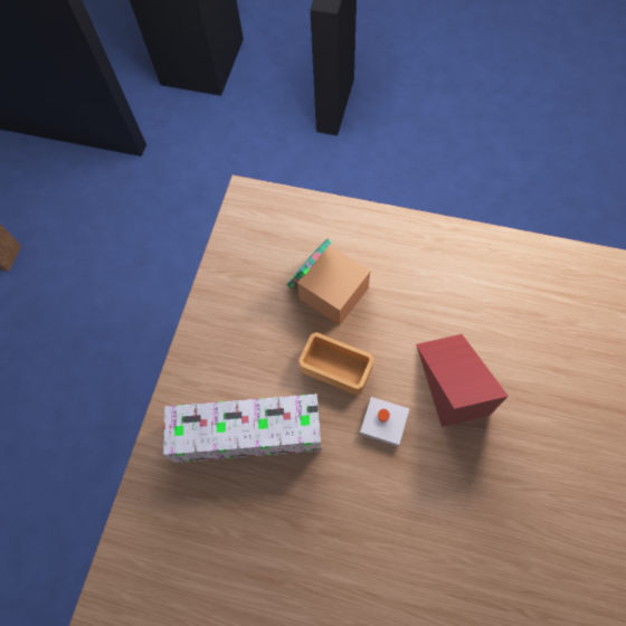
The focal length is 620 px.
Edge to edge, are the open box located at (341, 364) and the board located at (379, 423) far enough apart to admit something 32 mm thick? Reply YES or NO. NO
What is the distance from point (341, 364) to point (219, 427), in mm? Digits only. 238
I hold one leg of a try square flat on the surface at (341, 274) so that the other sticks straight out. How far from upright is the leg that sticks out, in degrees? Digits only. 0
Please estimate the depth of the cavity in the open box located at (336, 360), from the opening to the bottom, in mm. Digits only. 33
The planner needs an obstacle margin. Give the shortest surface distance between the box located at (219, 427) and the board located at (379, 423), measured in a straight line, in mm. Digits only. 66
